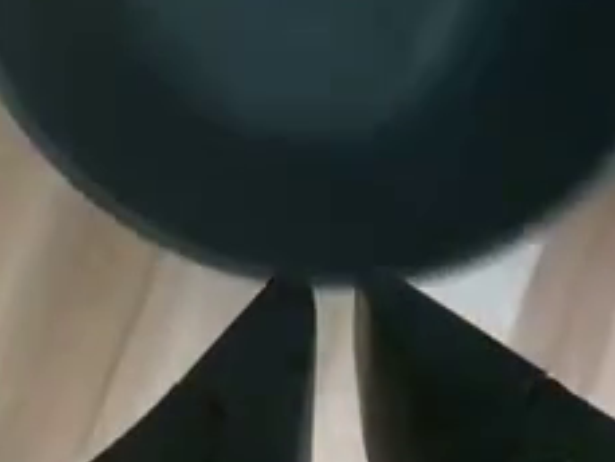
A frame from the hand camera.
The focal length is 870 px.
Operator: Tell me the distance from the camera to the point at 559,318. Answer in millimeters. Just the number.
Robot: 254
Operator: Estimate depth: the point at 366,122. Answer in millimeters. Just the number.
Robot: 212
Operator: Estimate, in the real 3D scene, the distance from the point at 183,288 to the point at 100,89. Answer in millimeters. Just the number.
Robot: 69
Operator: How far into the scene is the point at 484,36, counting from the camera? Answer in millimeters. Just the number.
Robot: 208
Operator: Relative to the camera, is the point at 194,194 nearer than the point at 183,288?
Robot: Yes.
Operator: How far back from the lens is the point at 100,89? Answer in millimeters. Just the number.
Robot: 183
